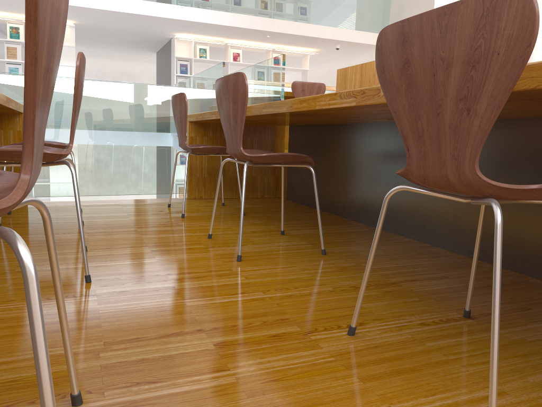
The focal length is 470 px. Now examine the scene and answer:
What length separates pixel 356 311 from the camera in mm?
1098

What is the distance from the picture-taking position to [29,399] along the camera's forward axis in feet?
2.63

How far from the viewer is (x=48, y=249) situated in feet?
2.28

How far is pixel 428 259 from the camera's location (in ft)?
6.11

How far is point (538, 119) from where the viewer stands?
64.1 inches

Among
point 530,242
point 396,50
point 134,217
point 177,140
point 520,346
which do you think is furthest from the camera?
point 177,140

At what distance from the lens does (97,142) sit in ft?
10.3

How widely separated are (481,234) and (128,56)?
1174 centimetres

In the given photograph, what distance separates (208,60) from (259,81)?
17.8 feet

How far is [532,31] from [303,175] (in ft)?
8.62

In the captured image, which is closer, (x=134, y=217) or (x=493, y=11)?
(x=493, y=11)

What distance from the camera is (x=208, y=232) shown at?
7.40ft

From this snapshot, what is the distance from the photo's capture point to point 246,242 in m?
2.05

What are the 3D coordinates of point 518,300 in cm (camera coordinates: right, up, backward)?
(74, -29, -141)

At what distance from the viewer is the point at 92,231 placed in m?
2.18

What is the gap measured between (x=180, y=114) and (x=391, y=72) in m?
1.87

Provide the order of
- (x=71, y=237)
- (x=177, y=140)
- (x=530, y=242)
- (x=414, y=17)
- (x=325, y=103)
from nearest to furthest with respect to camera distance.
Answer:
(x=414, y=17) < (x=325, y=103) < (x=530, y=242) < (x=71, y=237) < (x=177, y=140)

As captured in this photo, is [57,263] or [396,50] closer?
[57,263]

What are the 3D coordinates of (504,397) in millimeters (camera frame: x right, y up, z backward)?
(428, -354, -860)

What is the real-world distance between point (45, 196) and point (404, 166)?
2.24 meters

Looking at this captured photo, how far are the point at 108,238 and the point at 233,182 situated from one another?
1.57 metres

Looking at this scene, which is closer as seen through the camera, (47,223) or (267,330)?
(47,223)

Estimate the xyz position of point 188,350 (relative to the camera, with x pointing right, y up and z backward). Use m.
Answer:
(-0.18, -0.31, -1.01)
